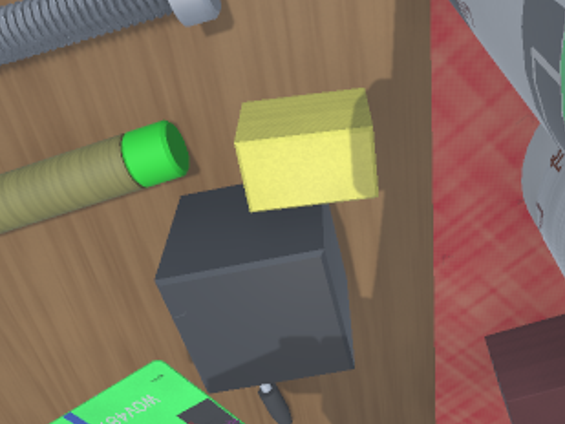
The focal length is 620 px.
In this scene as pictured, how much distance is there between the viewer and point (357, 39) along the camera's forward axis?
0.16 metres

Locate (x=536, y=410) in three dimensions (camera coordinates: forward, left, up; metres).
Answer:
(0.188, -0.081, -0.063)

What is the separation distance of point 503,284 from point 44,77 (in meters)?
0.15

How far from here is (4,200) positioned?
16.8cm

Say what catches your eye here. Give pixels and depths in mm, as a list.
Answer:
- plug (275, 404): 221 mm
- block (256, 291): 148 mm
- marker (30, 194): 167 mm
- bolt (74, 13): 142 mm

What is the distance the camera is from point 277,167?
0.15 m

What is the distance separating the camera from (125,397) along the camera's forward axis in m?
0.23

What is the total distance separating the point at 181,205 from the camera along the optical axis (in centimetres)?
17.6

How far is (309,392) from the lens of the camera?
227 millimetres

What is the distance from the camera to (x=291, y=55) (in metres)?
0.16

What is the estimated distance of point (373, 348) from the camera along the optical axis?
21.4cm

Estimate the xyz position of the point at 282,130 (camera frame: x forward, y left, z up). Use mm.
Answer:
(147, 0, 19)
